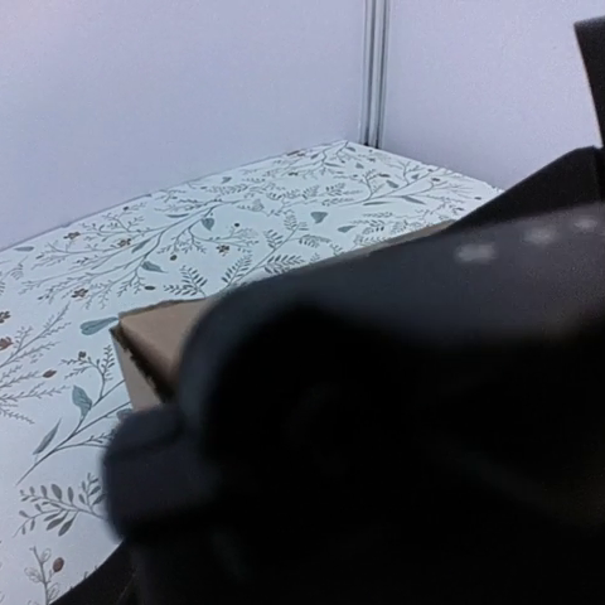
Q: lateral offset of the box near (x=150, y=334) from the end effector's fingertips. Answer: Left 3.5 centimetres.
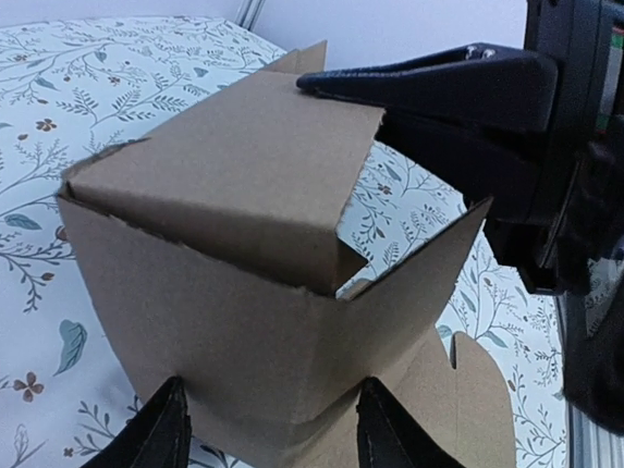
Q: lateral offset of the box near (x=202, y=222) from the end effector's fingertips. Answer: Left 1.2 centimetres.
